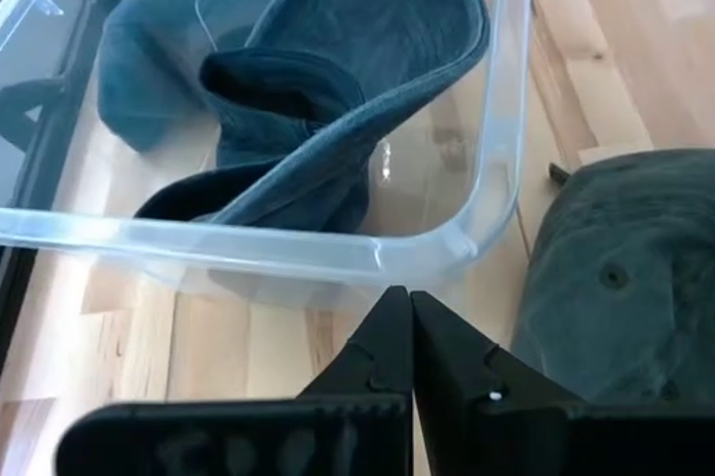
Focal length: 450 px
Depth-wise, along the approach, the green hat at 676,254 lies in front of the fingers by 0.061 meters.
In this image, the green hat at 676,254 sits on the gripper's right.
